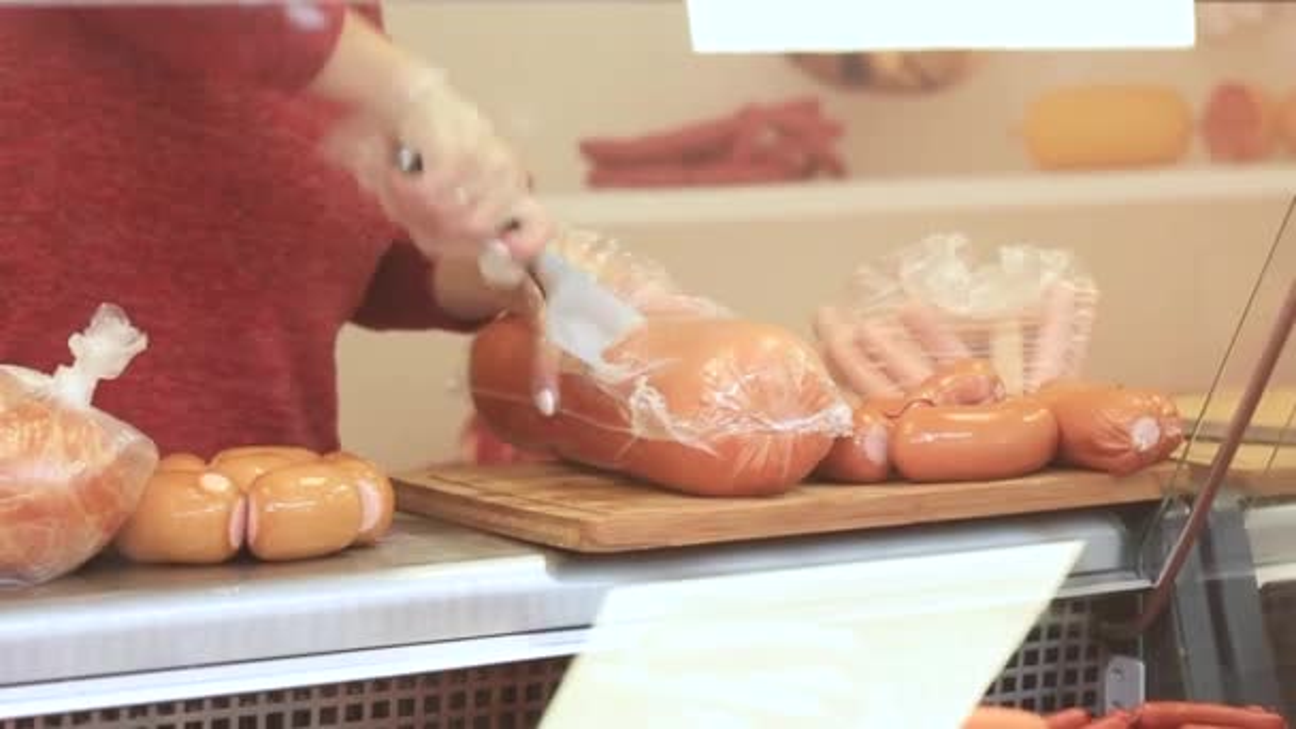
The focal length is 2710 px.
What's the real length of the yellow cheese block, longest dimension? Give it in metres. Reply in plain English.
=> That's around 0.18 m.
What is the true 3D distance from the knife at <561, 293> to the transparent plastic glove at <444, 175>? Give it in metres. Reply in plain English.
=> Estimated: 0.14 m.
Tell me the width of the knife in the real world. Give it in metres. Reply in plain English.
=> I'd say 0.04 m.
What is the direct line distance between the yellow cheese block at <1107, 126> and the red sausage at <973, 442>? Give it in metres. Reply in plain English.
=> ~1.13 m
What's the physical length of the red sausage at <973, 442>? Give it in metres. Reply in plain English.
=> Somewhere around 0.10 m.
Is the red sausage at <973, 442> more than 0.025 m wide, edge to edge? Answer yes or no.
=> yes
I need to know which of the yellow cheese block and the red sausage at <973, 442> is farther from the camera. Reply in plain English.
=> The yellow cheese block, I'd say.
